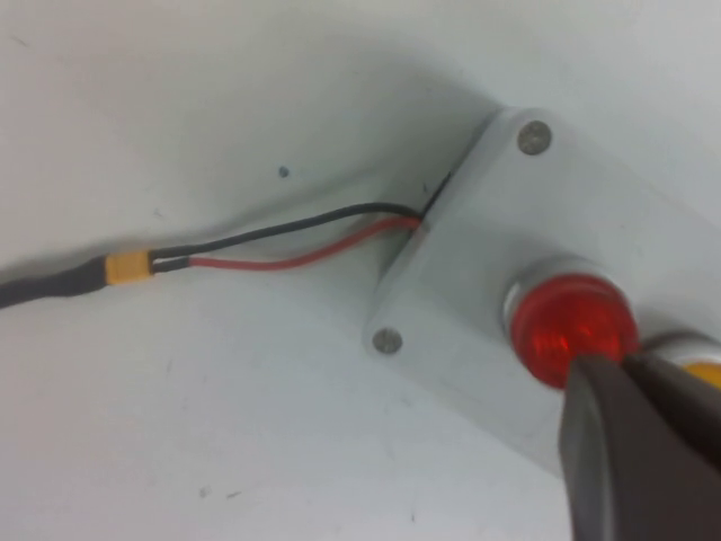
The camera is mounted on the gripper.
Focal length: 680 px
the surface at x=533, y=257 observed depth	158 mm
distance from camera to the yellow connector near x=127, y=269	241 mm
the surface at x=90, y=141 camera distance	238 mm
